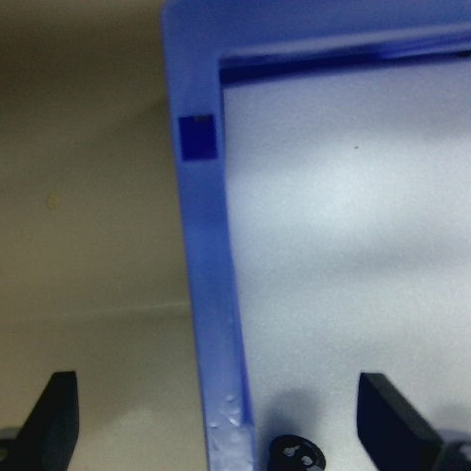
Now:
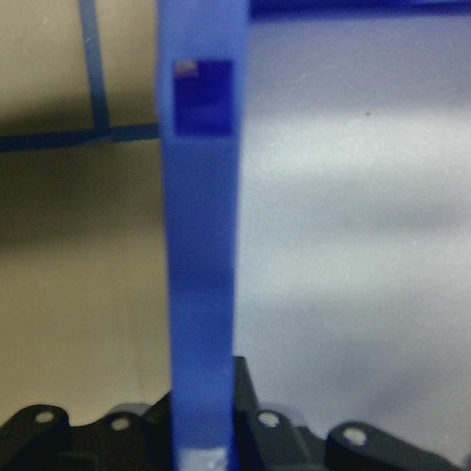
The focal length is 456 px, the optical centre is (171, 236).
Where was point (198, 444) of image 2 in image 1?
moved
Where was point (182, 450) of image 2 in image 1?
moved
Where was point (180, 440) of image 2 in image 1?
moved
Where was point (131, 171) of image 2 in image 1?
out of view
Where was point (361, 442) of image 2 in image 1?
on the gripper
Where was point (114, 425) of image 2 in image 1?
on the gripper
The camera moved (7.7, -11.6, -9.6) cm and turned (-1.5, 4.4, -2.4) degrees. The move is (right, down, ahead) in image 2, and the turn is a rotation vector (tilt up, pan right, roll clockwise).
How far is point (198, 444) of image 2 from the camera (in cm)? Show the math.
Same point in image 1: it moved, so can't triangulate
Estimated depth ≈ 11.1 cm
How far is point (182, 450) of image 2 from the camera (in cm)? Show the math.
Same point in image 1: it moved, so can't triangulate
Estimated depth ≈ 11.1 cm
